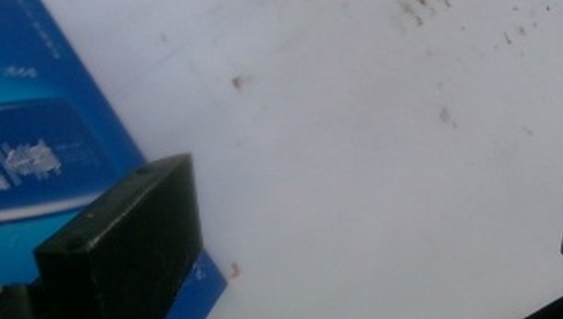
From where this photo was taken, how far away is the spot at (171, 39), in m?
Relative to the camera, the spot at (171, 39) sits at a depth of 0.313 m.
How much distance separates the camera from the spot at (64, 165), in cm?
Along the camera's viewing axis, the spot at (64, 165) is 24.2 cm out.
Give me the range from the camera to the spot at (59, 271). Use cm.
In this image, the depth of the spot at (59, 271) is roughly 7.0 cm.
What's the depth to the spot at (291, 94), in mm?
The spot at (291, 94) is at a depth of 307 mm.
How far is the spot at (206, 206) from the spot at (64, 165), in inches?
Between the spot at (206, 206) and the spot at (64, 165), the distance is 4.2 in.
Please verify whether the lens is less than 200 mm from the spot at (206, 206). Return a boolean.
false
